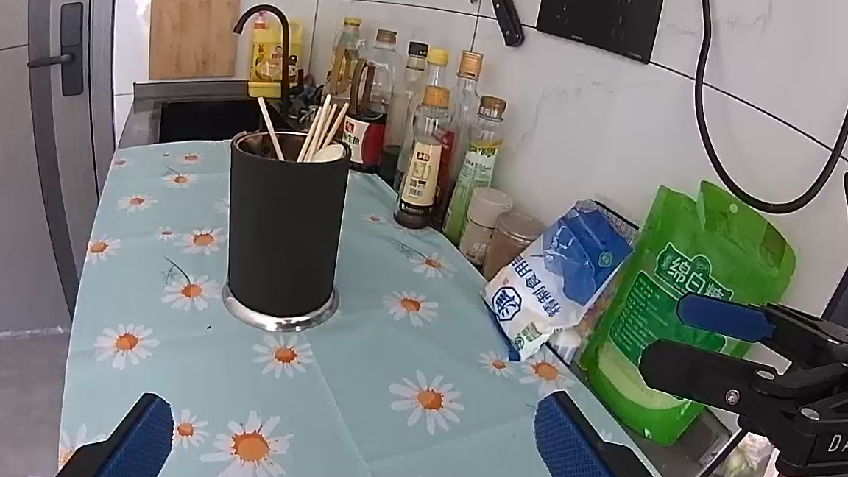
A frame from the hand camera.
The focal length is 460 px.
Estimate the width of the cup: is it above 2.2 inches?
Yes.

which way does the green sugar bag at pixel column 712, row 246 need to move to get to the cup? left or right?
left

